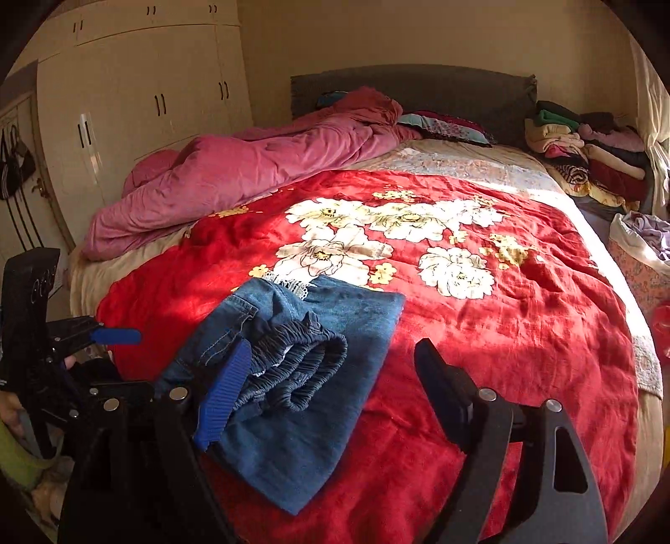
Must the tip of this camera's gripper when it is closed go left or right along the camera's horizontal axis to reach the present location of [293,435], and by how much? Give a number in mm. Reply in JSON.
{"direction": "left", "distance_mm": 32}

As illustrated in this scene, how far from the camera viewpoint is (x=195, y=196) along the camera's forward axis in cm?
53.7

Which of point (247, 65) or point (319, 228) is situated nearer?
point (319, 228)

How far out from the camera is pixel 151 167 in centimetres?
91.8

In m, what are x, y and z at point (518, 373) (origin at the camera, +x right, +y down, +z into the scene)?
(0.180, 0.095, 0.188)

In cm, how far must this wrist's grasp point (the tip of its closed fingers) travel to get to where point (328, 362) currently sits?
9.1

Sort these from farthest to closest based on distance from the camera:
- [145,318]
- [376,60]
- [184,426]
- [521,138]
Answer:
[376,60] → [521,138] → [145,318] → [184,426]

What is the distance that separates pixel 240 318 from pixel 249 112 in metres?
3.133

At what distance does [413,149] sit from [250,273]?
0.994 metres

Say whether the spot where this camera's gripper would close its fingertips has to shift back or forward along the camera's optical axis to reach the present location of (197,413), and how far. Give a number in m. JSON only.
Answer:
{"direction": "back", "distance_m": 0.060}

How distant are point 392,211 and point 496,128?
169.8 cm

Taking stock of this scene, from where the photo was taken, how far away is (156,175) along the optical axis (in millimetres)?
918

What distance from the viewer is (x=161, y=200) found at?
0.503 m

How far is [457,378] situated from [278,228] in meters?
0.402

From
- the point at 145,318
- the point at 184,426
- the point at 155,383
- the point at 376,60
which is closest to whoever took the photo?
the point at 184,426

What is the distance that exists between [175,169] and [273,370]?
0.580m

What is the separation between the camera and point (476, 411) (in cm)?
6.6

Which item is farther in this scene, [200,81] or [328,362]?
[200,81]

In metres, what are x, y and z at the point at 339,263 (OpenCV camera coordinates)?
(0.011, -0.018, 0.359)

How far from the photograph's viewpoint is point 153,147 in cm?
169.9

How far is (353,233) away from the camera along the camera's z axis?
415mm

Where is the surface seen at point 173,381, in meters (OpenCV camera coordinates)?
(-0.154, 0.102, 0.200)

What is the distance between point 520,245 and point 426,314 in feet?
0.763

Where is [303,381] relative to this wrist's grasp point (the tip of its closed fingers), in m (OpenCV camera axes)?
(-0.024, 0.048, 0.065)

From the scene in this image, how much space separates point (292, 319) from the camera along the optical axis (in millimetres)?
238

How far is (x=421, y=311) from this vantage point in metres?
0.277

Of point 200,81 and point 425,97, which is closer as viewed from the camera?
point 425,97
